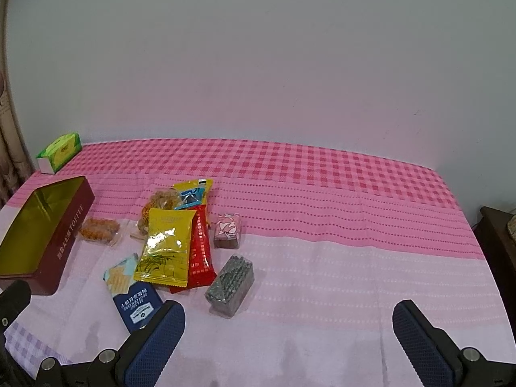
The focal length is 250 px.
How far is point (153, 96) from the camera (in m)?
0.477
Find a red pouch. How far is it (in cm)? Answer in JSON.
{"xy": [201, 273], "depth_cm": 27.7}
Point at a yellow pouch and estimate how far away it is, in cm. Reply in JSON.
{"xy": [164, 263], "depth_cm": 26.5}
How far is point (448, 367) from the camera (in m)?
0.057
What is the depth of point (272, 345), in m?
0.239
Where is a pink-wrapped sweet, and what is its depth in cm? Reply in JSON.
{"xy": [228, 223], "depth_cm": 32.7}
